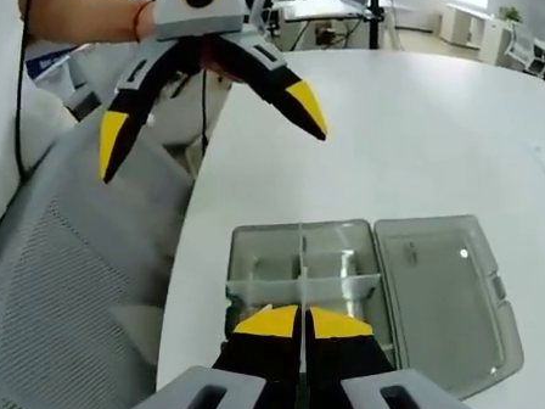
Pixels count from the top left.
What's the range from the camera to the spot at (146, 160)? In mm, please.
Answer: 278 mm
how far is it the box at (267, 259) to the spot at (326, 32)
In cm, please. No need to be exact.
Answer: 334 cm
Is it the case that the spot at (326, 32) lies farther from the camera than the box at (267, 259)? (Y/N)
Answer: Y
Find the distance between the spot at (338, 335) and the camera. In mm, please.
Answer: 83 mm
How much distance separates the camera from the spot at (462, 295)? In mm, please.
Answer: 162 mm
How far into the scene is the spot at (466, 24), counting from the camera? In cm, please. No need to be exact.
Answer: 254 cm
